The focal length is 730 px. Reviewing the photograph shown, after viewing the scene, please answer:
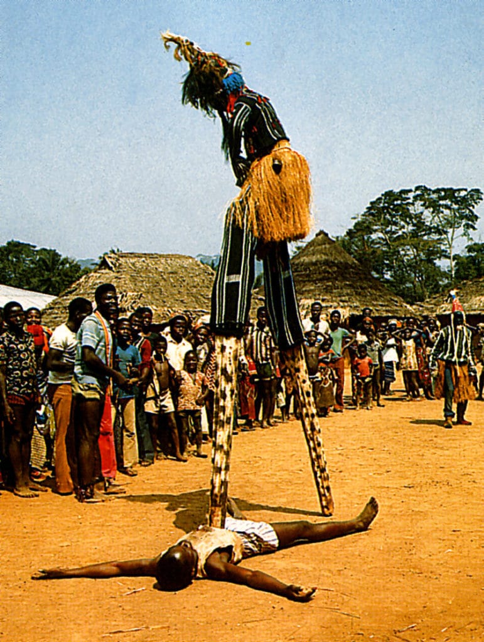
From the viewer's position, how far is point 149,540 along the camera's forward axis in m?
5.25

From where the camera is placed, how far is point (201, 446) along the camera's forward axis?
957cm

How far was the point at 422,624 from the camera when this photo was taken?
360 centimetres

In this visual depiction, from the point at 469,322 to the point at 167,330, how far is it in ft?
82.7

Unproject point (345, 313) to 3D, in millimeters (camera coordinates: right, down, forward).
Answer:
(4010, -279, 28391)

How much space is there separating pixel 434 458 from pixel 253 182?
463cm

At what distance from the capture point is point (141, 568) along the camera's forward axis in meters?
4.33

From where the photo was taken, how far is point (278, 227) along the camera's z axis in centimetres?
513

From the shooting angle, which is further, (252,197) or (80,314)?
(80,314)

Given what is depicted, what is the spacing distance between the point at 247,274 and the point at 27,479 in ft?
11.2

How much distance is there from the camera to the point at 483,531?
5.30 metres

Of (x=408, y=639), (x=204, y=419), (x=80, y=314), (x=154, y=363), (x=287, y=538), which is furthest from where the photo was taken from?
(x=204, y=419)

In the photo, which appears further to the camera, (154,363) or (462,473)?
(154,363)

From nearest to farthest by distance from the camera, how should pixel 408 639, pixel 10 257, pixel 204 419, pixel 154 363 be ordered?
1. pixel 408 639
2. pixel 154 363
3. pixel 204 419
4. pixel 10 257

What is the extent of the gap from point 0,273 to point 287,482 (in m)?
42.7

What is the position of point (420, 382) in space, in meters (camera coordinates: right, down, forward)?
(3.88, 1.33, 15.98)

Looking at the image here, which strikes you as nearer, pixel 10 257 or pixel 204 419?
pixel 204 419

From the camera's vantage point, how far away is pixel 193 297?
937 inches

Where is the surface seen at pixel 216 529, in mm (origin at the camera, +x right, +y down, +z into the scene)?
(-158, 1281, 4500)

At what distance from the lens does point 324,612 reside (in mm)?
3740

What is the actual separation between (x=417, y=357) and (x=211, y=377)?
7006 millimetres

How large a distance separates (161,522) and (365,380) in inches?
351

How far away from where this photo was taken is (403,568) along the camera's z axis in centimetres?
447
